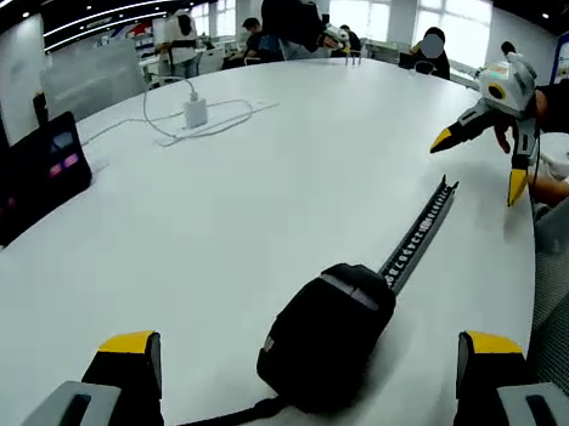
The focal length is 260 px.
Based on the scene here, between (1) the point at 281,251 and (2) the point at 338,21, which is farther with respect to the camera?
(2) the point at 338,21

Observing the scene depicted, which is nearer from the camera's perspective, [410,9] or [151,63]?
[151,63]

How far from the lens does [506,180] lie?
0.36 meters

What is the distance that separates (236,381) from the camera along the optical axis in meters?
0.15

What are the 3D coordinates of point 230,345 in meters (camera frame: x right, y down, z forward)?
(-0.044, 0.100, 0.174)

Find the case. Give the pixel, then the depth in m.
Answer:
[325, 335], 0.097 m

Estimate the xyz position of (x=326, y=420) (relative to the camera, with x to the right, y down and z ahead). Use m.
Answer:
(0.023, 0.139, 0.129)

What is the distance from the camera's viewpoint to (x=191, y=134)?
1.534 ft

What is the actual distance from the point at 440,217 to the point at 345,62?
1.41 metres

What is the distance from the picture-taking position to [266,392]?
0.476 ft

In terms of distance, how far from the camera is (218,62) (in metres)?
2.89

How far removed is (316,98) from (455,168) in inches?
16.42

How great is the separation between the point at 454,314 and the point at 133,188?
0.42 metres

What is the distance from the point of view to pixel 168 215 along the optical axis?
0.29 metres

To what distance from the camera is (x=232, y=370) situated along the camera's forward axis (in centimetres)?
15.8

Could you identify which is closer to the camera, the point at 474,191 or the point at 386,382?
the point at 386,382

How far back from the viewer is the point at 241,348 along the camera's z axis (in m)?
0.17

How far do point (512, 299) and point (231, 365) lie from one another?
0.914ft
